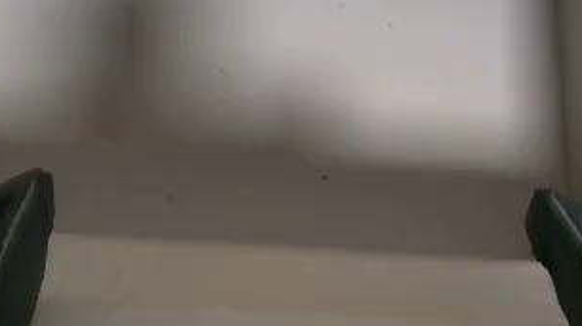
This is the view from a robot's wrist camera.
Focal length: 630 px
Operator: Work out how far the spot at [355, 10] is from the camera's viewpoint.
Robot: 32.5 cm
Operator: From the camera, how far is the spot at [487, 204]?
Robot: 30.5 cm
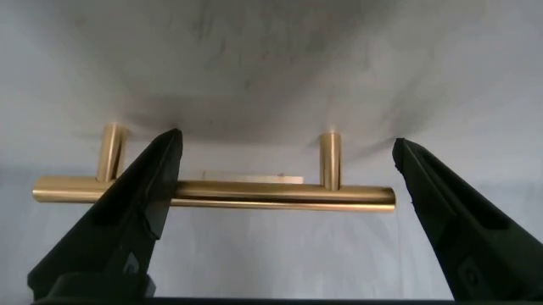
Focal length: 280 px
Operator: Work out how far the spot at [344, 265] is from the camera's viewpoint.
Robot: 49.6 cm
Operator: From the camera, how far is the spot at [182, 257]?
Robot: 49.1 cm
